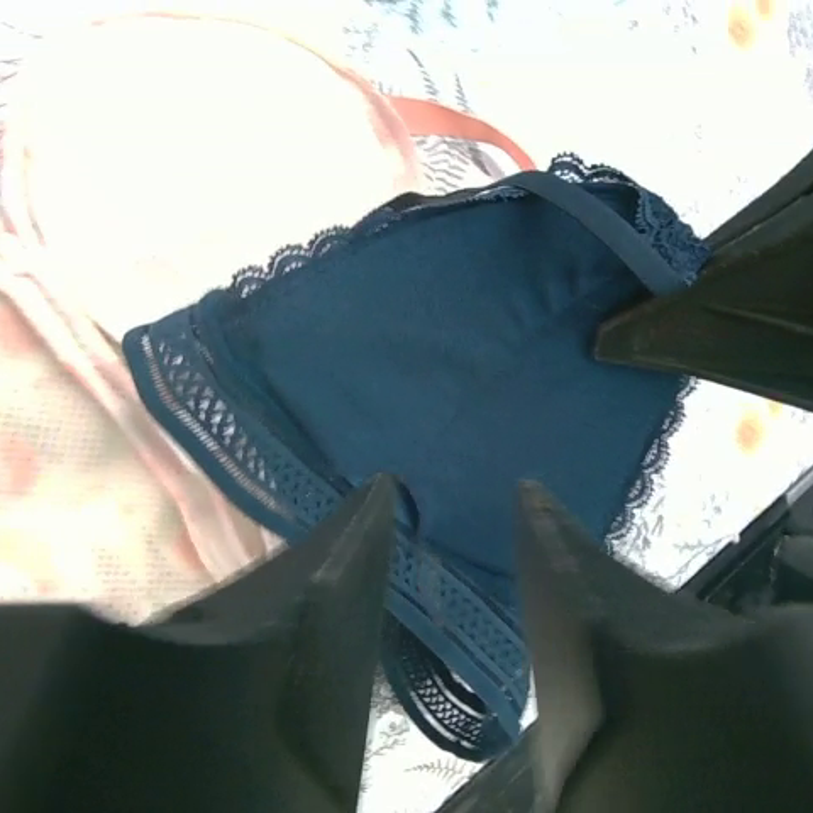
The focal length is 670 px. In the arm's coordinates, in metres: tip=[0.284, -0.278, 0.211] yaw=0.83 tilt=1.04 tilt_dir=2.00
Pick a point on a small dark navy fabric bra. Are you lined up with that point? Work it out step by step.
Small dark navy fabric bra: at (412, 346)
Spot straight below the gripper: (321, 476)
Error right in the picture ≈ 0.019 m
Error up in the picture ≈ 0.040 m
Picture right, in the arm's axes = (cos(yaw), sin(yaw)) = (cos(0.83), sin(0.83)) = (0.675, 0.738)
Picture up, in the arm's axes = (-sin(yaw), cos(yaw)) = (-0.738, 0.675)
Move = error right × picture right + error up × picture up = 0.019 × (0.675, 0.738) + 0.040 × (-0.738, 0.675) = (-0.017, 0.041) m
Target = tip + move = (0.284, -0.278) + (-0.017, 0.041) = (0.267, -0.237) m
Length of the move = √((-0.017)² + 0.041²) = 0.044 m
Lined up (within 0.02 m)? 0.044 ≥ 0.02, so no
